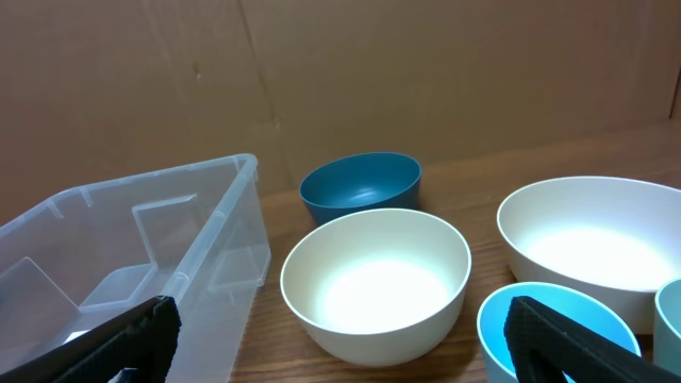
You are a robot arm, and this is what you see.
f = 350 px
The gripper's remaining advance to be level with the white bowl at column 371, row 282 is 23 centimetres.
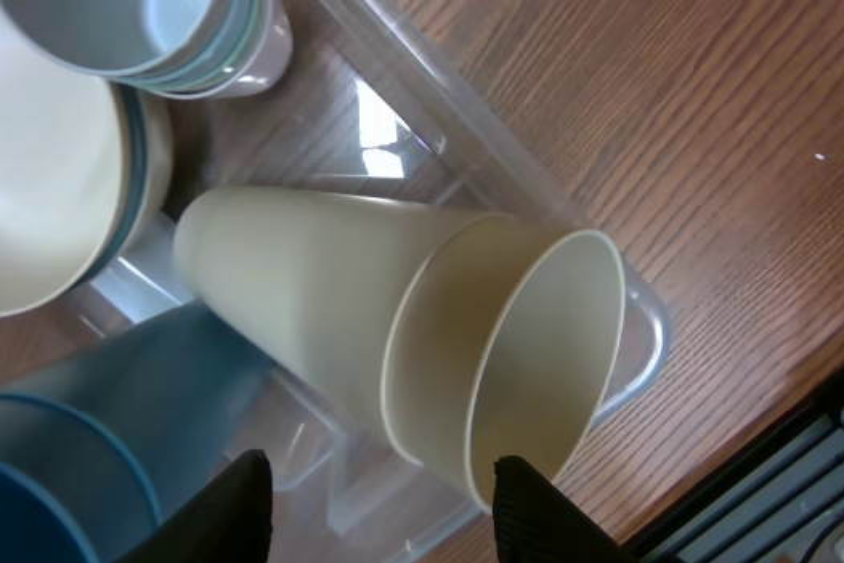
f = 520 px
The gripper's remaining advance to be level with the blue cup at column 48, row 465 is 4 centimetres.
